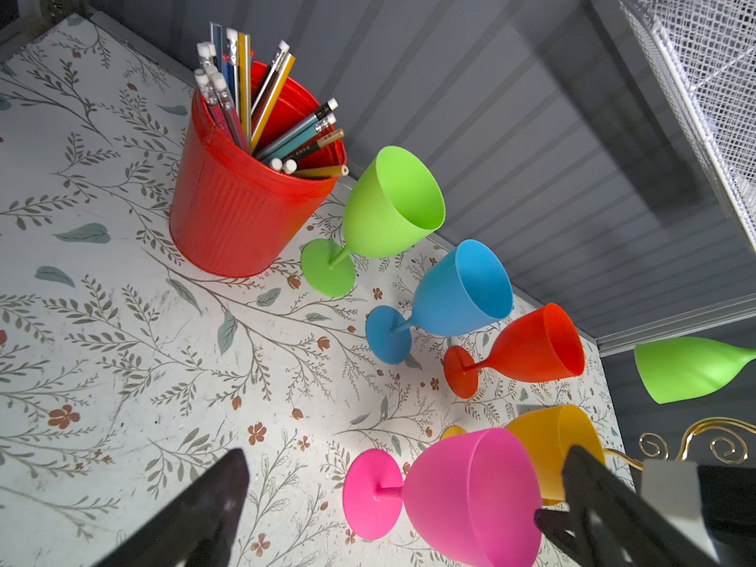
The gripper is, relative to the tabletop covering @ 128,363 in this image, on the right.
Horizontal move in the image needed to bring the red pencil cup @ 242,207 to the tabletop covering @ 128,363: left.
The vertical direction in the picture that takes the red pencil cup @ 242,207 to the tabletop covering @ 128,363 is down.
